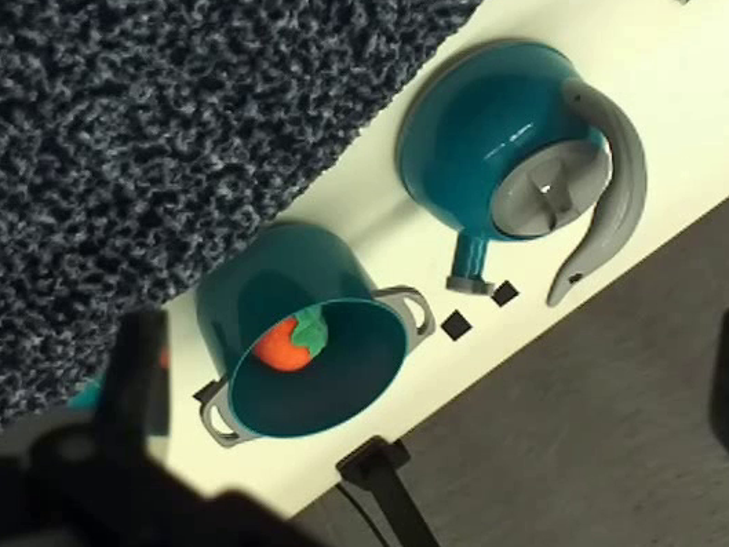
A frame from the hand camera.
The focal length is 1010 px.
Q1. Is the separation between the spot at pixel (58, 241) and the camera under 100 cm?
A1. yep

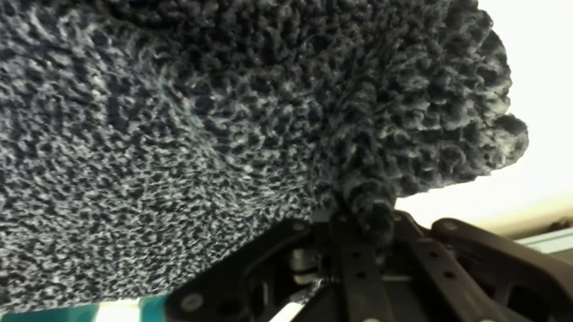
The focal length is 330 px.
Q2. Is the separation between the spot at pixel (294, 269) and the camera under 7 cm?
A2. nope

